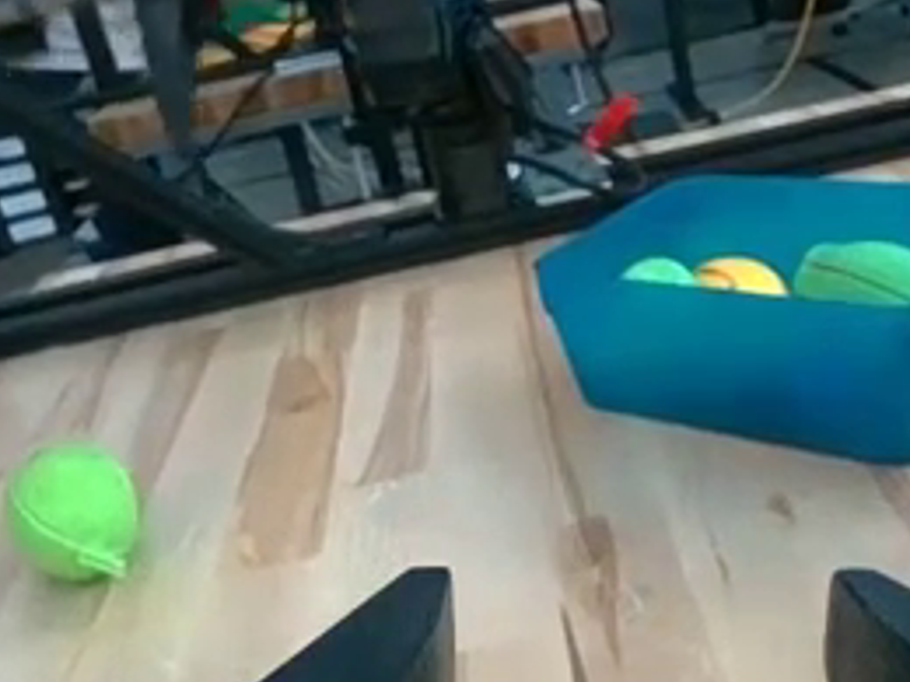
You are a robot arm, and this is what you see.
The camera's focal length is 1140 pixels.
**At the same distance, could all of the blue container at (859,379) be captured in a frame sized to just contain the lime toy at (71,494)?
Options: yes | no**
no

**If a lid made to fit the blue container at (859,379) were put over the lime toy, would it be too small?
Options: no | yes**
no

